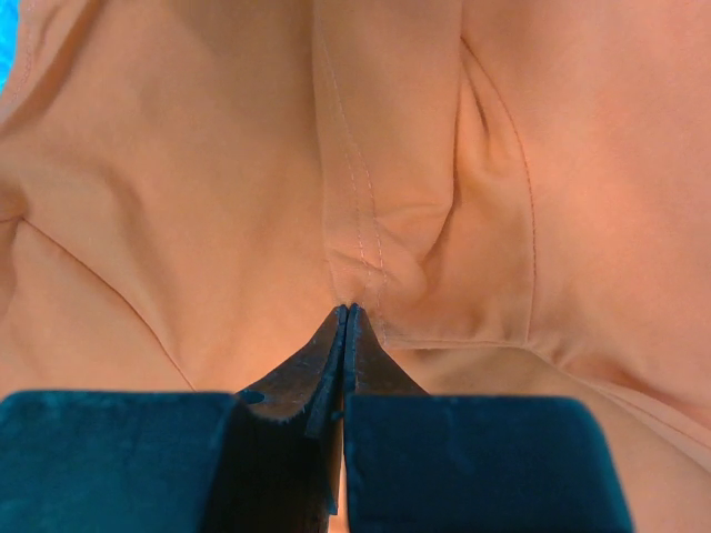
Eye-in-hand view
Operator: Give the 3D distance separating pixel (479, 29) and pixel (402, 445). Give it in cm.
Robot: 15.7 centimetres
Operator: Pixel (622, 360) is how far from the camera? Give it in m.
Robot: 0.167 metres
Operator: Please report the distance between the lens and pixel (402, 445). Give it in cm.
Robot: 3.1 centimetres
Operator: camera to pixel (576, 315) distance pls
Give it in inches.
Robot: 6.5 inches
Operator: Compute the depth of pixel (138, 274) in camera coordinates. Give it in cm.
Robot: 20.8 centimetres
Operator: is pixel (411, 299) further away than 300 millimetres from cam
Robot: no
